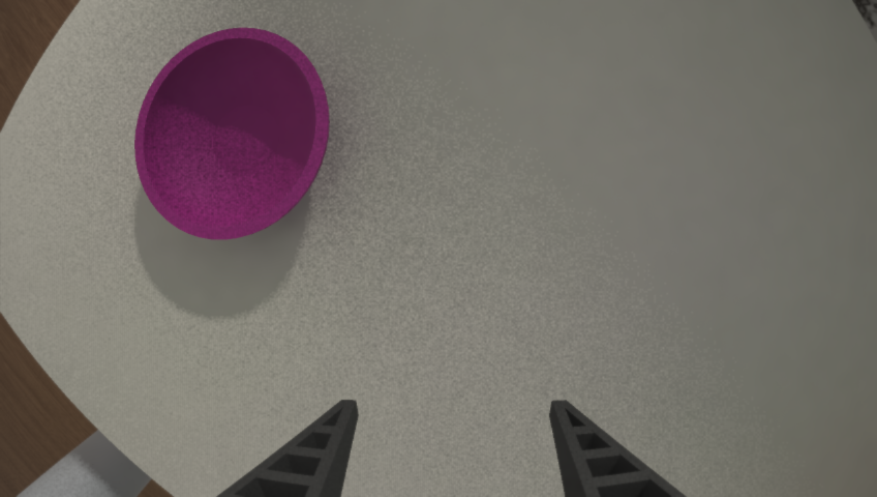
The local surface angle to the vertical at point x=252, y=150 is 90 deg.
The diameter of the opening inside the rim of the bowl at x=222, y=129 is 73 millimetres.
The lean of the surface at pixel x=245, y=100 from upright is 65 deg.
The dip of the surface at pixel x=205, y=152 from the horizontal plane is 28 deg.
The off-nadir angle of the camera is 7 deg.
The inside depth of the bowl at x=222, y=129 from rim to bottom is 25 millimetres.
